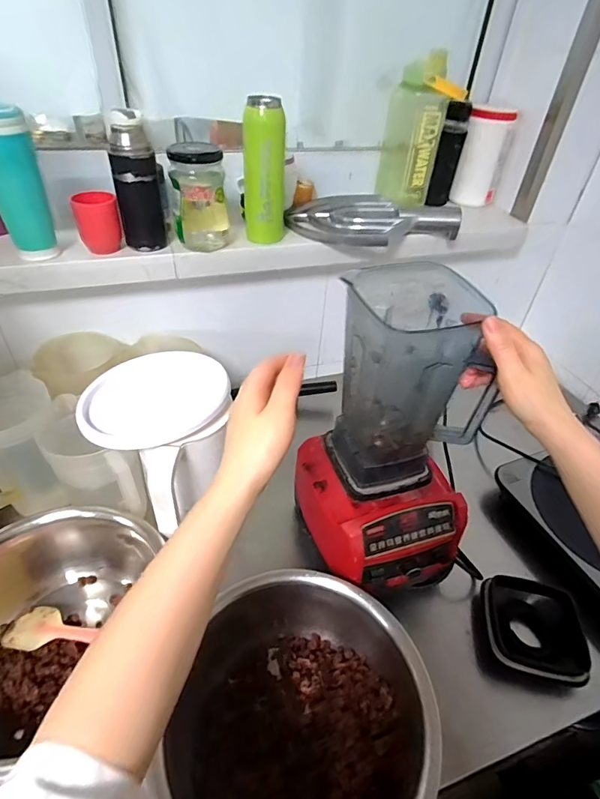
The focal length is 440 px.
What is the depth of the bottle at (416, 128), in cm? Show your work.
Edge pixels: (445, 50), (387, 200)
True size ≈ 32.4 cm
Size in pixels = √((445 - 387)² + (200 - 50)²) = 161 px
Distance = focal length × true size / size in pixels = 440 × 32.4 / 161 = 88.5 cm
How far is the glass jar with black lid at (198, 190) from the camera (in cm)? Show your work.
Edge pixels: (193, 142), (205, 252)
True size ≈ 18.0 cm
Size in pixels = √((205 - 193)² + (252 - 142)²) = 111 px
Distance = focal length × true size / size in pixels = 440 × 18.0 / 111 = 71.4 cm
